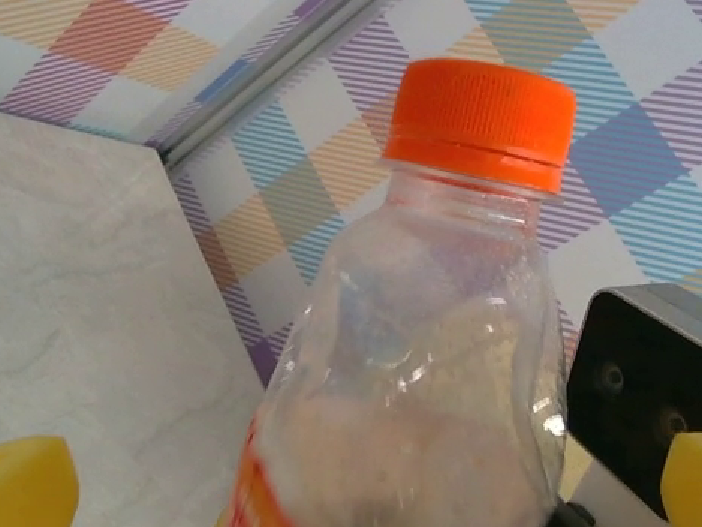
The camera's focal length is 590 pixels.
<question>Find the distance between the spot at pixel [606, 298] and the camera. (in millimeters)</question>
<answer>147mm.</answer>
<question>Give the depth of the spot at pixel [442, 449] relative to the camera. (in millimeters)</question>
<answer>96mm.</answer>
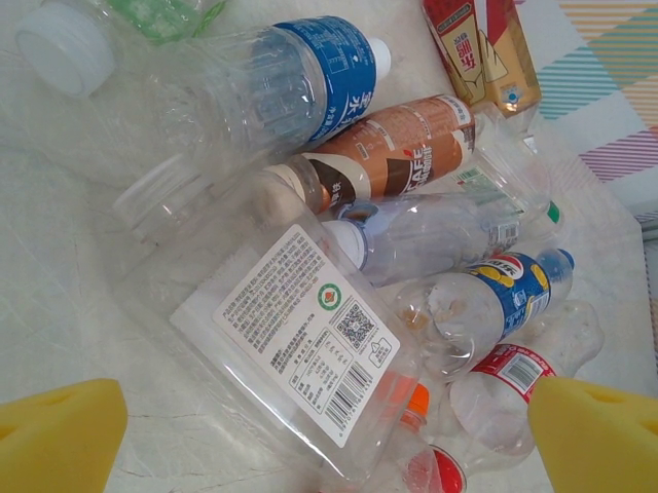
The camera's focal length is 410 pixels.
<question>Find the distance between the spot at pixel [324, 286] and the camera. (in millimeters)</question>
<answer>189mm.</answer>
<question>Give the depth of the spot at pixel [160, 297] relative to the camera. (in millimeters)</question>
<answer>147mm.</answer>
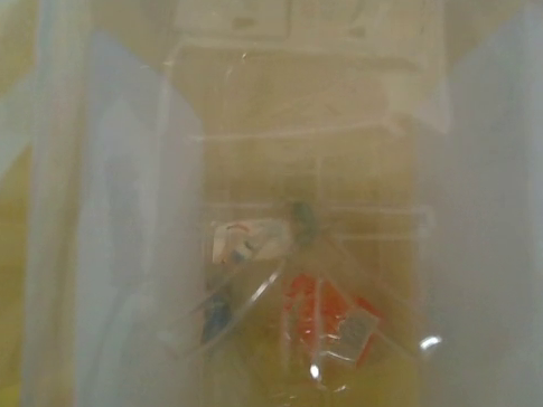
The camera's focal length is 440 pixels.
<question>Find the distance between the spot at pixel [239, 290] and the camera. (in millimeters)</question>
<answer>144mm.</answer>
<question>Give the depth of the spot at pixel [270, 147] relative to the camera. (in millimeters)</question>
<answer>158mm.</answer>
